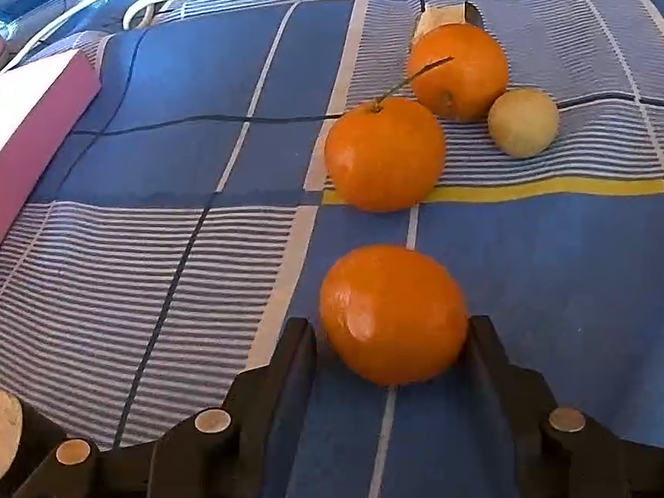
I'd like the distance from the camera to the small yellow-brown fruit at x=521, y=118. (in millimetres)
160 mm.
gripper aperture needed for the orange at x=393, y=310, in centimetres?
Something like 3 cm.
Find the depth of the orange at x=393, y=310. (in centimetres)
Somewhere near 10 cm.
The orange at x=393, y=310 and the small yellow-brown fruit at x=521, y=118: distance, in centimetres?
They're about 9 cm apart.
